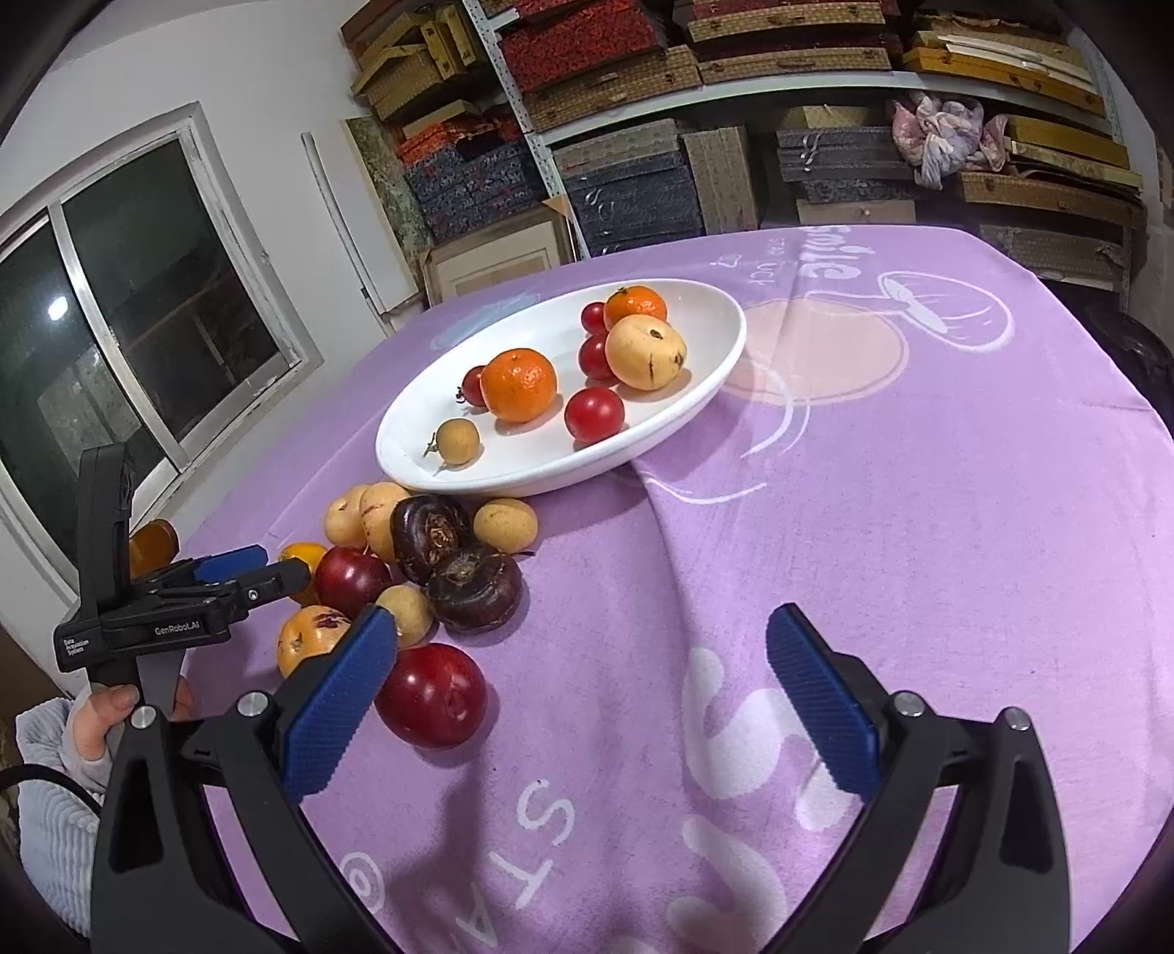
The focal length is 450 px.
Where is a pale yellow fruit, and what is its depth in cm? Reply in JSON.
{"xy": [644, 351], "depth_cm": 24.1}
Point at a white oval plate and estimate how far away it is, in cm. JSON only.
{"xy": [514, 481], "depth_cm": 19.5}
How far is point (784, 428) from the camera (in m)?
0.217
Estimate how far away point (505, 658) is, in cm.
17.2
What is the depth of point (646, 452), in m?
0.233
